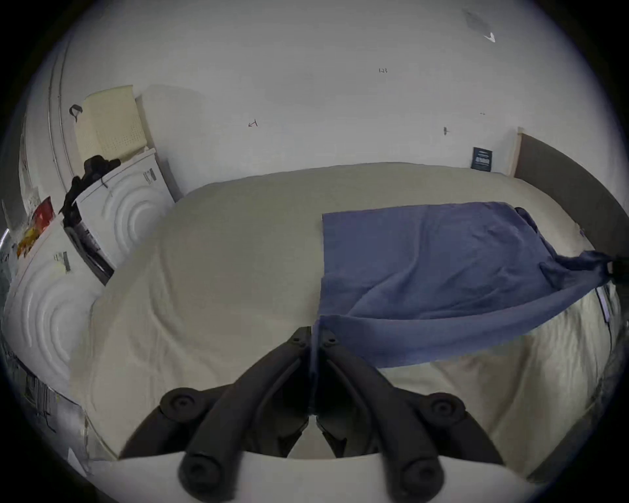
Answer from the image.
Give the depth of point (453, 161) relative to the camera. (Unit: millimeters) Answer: 765 millimeters
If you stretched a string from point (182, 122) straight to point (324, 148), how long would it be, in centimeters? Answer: 81.9 centimeters
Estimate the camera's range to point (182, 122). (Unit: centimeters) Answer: 68.9 centimeters
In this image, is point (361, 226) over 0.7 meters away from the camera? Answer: No
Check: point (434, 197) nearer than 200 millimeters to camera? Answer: No
